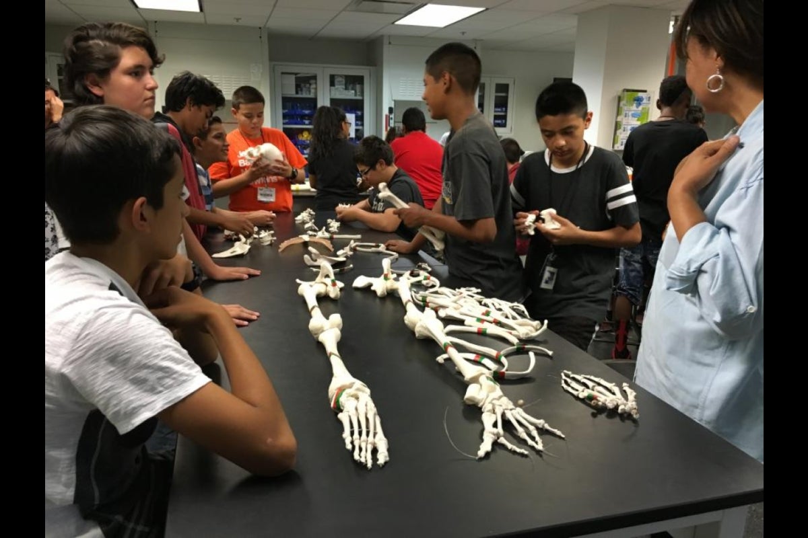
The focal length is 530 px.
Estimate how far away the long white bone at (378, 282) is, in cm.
189.6
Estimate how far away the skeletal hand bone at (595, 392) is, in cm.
111.9
